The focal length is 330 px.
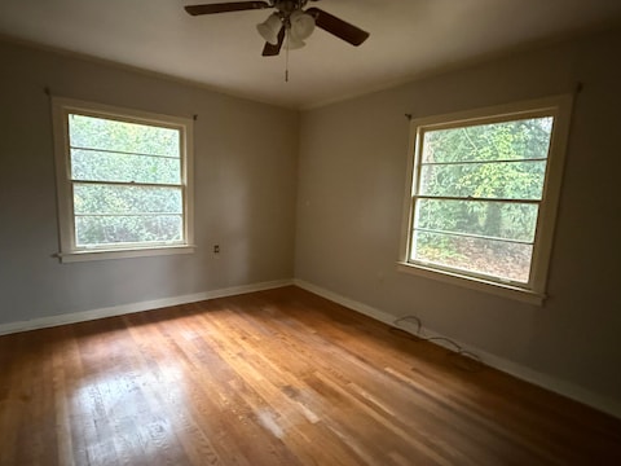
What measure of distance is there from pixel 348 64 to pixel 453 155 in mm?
1267

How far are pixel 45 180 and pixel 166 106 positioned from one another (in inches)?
53.3

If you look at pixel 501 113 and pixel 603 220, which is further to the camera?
pixel 501 113

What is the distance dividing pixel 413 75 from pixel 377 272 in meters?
2.03

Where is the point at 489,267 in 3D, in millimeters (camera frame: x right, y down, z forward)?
(1525, 296, 2859)

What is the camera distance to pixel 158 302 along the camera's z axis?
371 cm

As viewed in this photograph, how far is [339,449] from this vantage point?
1.78 m

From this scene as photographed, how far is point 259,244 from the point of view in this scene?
178 inches

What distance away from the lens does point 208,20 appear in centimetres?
225

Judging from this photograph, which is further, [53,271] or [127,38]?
[53,271]

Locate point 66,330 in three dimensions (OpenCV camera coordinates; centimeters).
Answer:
(-229, 92, 301)

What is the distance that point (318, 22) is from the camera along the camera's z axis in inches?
74.9

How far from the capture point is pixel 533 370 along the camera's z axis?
257cm

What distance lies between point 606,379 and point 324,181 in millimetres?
3209

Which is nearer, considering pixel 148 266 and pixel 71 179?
pixel 71 179

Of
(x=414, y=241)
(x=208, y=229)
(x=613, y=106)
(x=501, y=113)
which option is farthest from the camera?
(x=208, y=229)

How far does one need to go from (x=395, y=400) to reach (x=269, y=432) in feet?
2.93

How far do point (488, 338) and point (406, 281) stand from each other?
879mm

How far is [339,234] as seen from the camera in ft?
13.6

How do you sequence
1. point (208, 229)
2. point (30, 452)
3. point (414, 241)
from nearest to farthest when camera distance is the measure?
point (30, 452) < point (414, 241) < point (208, 229)

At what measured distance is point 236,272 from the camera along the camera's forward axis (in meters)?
4.33

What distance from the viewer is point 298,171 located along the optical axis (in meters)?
4.73

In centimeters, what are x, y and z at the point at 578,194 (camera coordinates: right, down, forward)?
(186, -26, 235)
